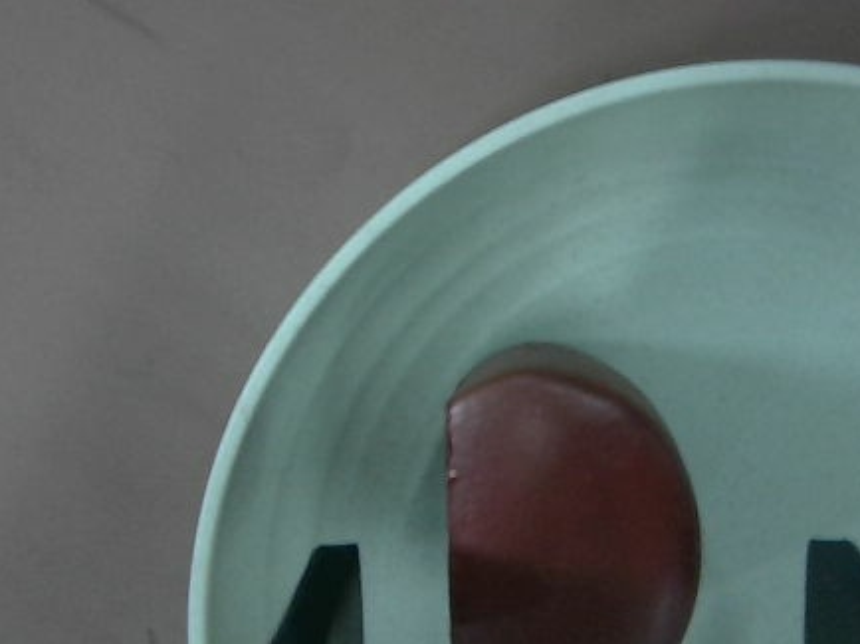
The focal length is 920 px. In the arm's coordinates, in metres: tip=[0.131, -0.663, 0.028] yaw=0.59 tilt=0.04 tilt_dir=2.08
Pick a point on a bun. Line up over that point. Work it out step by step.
Bun: at (575, 543)
Spot straight below the gripper: (579, 579)
Gap right in the image: about -0.002 m
Gap up in the image: about 0.008 m
Image right, in the arm's axes = (cos(yaw), sin(yaw)) = (cos(0.59), sin(0.59)) = (0.831, 0.556)
Image up, in the arm's axes = (-sin(yaw), cos(yaw)) = (-0.556, 0.831)
Move = gap right * image right + gap up * image up = -0.002 * (0.831, 0.556) + 0.008 * (-0.556, 0.831) = (-0.006, 0.006) m
Goal = tip + move = (0.131, -0.663) + (-0.006, 0.006) = (0.125, -0.657) m
Length of the move = sqrt((-0.006)^2 + 0.006^2) = 0.008 m
Lined up already (within 0.02 m)? 0.008 < 0.02, so yes
